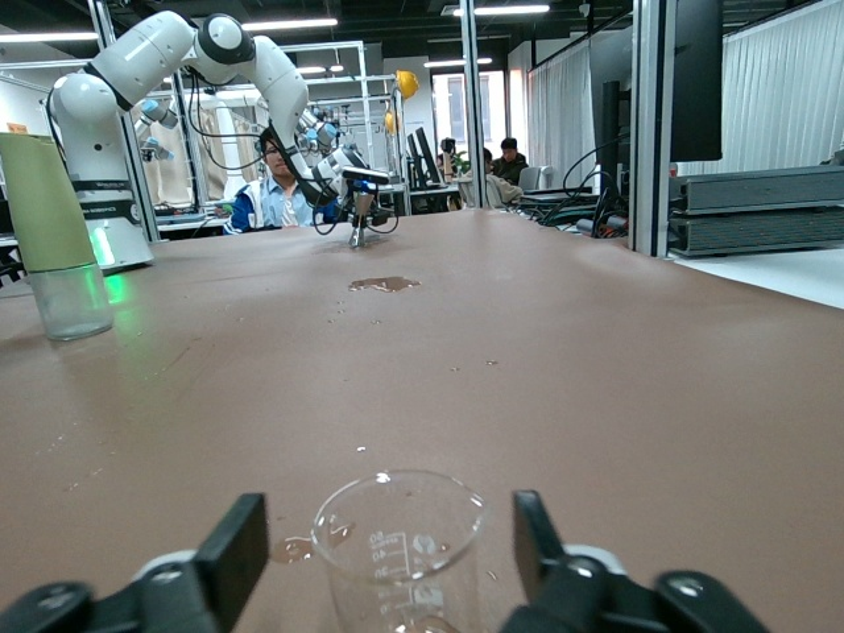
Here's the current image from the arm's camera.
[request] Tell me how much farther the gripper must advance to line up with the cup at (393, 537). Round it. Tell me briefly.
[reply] Approx. 2 inches.
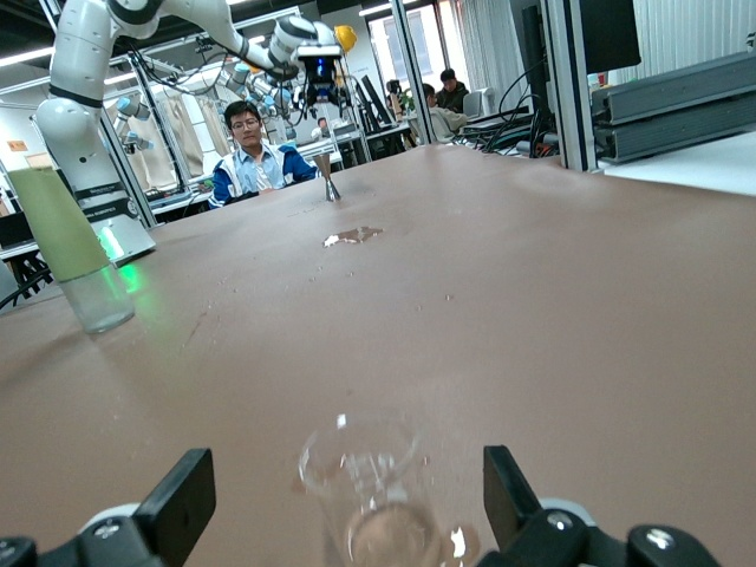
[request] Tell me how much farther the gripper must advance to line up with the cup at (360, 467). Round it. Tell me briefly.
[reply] Approx. 4 inches.
